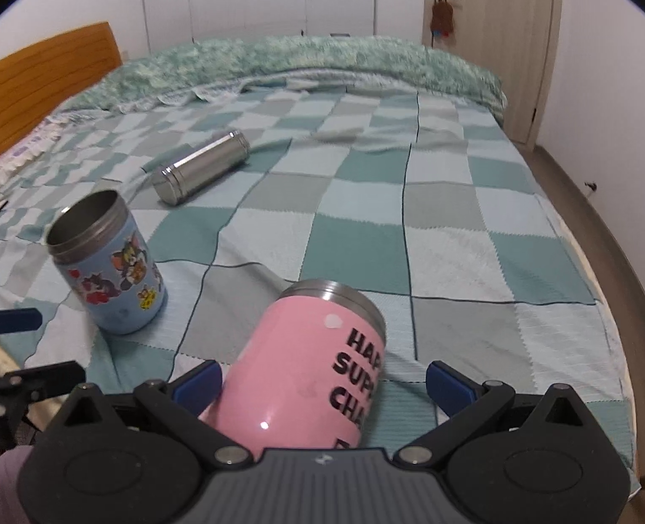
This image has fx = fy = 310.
the pink cup at (307, 364) depth estimate	14.4cm
3D distance between the pink cup at (307, 364) and the checked bedspread at (451, 221)	26.5cm
distance camera to the steel flask at (200, 173)	40.5cm
distance camera to the checked bedspread at (451, 221)	33.7cm
point (358, 204) z-depth	37.6cm
point (162, 337) camera depth	23.9cm
